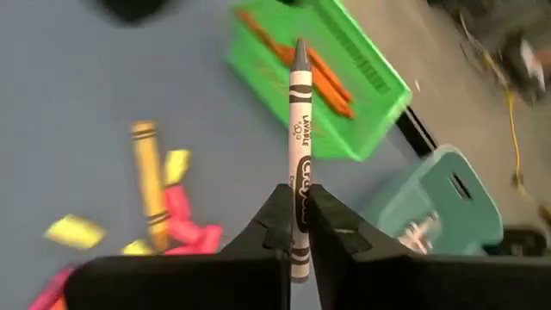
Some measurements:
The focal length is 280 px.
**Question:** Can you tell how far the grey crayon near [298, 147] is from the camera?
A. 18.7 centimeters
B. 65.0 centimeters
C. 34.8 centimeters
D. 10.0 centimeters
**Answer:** D

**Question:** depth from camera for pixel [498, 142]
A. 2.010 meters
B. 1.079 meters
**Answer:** A

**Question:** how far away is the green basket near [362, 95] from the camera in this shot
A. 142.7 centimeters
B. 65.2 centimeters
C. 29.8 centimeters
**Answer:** C

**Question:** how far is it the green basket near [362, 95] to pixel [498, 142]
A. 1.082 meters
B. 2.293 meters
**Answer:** B

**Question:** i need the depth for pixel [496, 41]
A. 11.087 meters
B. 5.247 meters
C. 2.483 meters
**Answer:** C

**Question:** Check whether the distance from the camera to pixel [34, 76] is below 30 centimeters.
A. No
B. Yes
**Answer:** B

